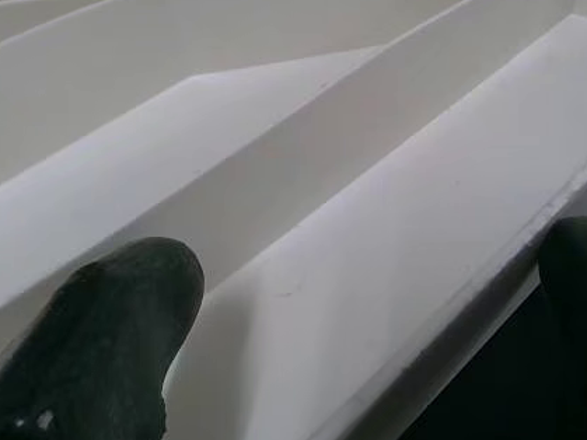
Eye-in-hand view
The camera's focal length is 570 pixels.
What is the depth value of the surface at 77,280?
=> 3 inches.
What is the depth value of the surface at 577,276?
=> 3 inches.
What is the depth value of the surface at 252,38?
=> 6 inches.
What is the depth value of the surface at 429,279?
=> 5 inches.
